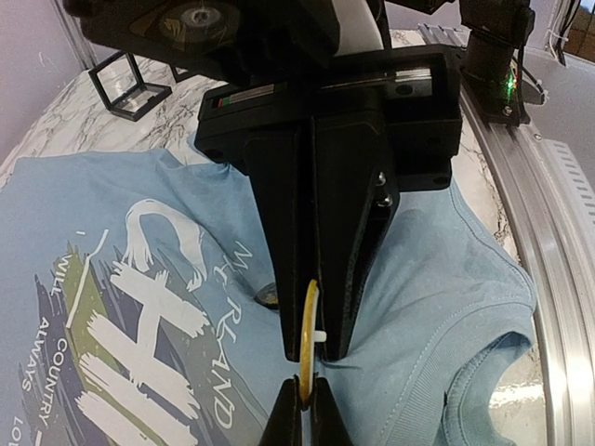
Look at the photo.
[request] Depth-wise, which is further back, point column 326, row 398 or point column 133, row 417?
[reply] point column 133, row 417
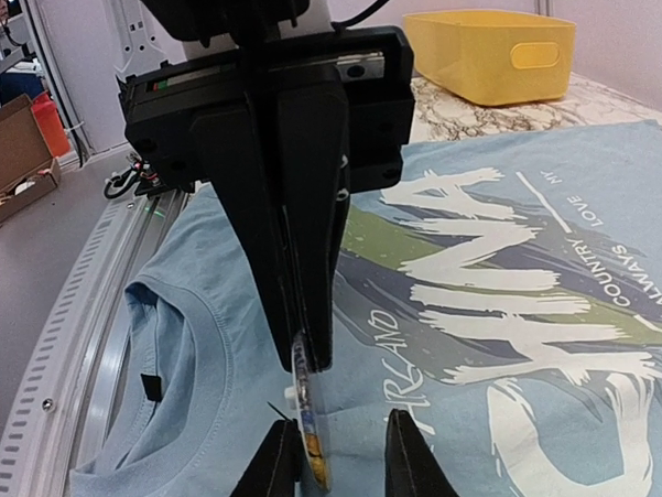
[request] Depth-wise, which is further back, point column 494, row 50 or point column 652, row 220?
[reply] point column 494, row 50
